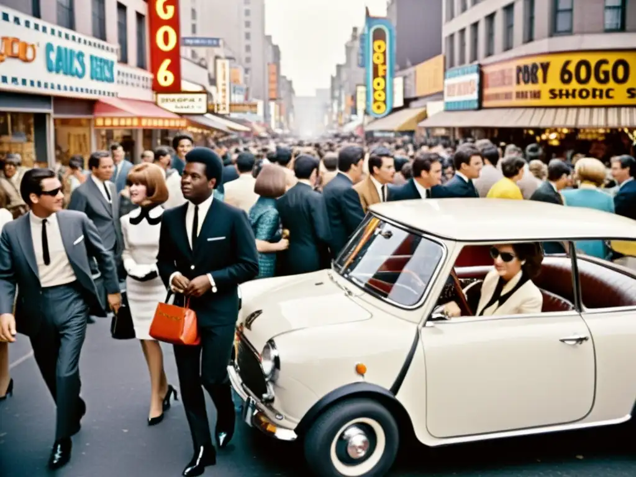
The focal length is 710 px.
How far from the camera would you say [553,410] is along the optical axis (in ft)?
14.5

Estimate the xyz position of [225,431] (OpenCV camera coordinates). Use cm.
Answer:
(-64, 133, 488)

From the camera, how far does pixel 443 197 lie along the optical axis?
25.5 ft

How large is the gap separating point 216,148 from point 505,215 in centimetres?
2294

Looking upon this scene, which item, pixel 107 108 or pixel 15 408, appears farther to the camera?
pixel 107 108

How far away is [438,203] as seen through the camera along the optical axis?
538 centimetres

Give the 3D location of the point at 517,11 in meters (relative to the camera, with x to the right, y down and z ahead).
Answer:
(6.51, -7.41, 23.06)

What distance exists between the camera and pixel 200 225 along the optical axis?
14.7 ft

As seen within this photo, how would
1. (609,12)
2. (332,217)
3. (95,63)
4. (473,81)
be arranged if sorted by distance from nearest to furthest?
(332,217), (95,63), (609,12), (473,81)

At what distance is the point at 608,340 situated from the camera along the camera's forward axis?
14.6 ft

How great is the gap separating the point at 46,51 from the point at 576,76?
1297cm

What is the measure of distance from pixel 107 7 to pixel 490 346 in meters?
18.4

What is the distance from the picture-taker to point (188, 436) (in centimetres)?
512

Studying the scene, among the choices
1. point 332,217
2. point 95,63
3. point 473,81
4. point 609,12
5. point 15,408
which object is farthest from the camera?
point 473,81

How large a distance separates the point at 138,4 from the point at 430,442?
2178cm

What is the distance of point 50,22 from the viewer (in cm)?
1491

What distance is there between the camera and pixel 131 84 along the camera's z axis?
21422 mm

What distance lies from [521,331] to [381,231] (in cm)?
126

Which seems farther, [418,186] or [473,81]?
[473,81]

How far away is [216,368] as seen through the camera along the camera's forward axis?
4.48 meters

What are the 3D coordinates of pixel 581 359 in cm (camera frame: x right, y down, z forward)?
(164, 76, 441)

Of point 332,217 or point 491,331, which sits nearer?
point 491,331

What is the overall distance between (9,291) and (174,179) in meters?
4.16
